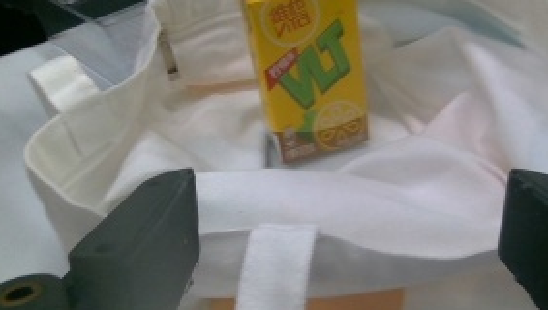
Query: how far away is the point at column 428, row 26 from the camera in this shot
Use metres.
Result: 0.288
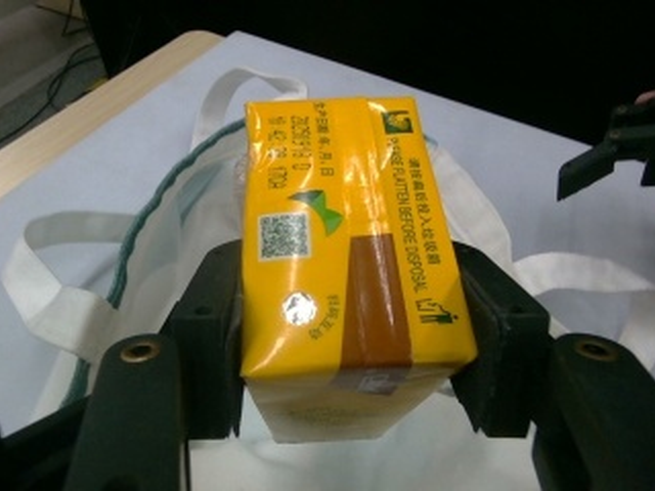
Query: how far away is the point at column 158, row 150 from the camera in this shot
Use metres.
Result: 0.393
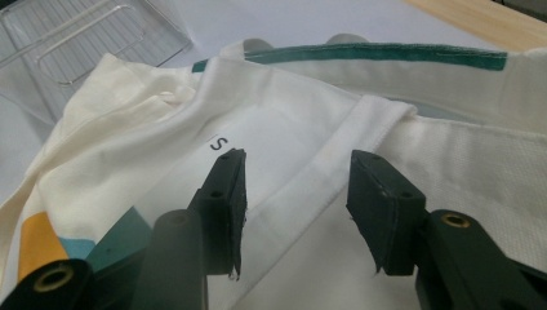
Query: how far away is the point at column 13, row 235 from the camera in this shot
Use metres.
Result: 0.189
